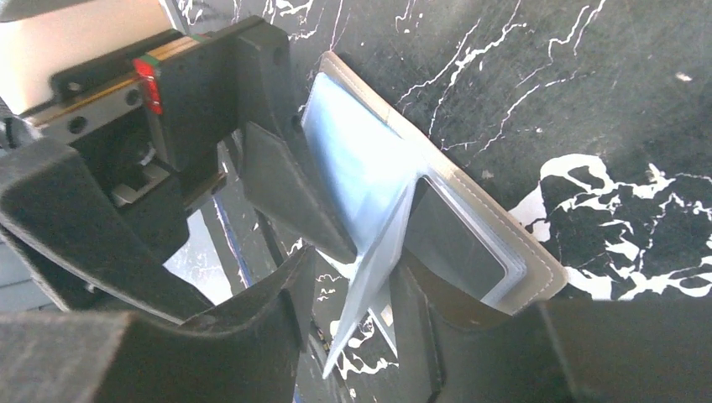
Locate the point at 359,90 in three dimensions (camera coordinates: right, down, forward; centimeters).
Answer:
(0.2, -5.9, 18.6)

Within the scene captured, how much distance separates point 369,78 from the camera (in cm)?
18.2

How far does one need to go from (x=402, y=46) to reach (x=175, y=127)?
0.336 feet

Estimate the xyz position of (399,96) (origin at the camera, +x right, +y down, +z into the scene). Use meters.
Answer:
(0.020, -0.051, 0.170)

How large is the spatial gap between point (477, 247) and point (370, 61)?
4.04 inches

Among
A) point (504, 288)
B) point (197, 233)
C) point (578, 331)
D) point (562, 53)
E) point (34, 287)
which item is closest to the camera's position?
point (578, 331)

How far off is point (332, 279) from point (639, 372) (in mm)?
221

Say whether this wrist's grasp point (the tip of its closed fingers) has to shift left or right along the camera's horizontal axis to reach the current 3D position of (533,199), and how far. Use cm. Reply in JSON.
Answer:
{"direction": "right", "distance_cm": 6.6}

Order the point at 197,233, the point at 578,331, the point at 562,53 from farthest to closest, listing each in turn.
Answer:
the point at 197,233, the point at 562,53, the point at 578,331

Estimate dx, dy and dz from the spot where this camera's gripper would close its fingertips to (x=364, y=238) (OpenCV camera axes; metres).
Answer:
(0.006, -0.002, 0.038)

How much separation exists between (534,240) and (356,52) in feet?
0.407

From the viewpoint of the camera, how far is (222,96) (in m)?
0.154

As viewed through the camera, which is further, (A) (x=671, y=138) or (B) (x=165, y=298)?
(B) (x=165, y=298)

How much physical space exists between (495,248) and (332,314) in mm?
142

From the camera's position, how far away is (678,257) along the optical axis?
0.103 meters

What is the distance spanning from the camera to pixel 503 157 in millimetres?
137

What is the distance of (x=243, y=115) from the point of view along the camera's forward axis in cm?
16.8

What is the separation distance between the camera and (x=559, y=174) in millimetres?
123

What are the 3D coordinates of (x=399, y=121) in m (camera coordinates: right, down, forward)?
(0.020, -0.039, 0.169)

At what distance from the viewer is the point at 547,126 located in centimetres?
12.3

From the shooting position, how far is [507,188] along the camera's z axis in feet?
0.453

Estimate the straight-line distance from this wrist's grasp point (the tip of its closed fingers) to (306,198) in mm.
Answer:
45

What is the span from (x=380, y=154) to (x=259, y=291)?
9.6 cm

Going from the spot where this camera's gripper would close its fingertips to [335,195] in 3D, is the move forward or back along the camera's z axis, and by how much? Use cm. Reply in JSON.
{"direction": "forward", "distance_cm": 4.5}

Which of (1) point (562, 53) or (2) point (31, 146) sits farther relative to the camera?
(1) point (562, 53)

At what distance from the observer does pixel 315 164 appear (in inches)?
7.27

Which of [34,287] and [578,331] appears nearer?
[578,331]
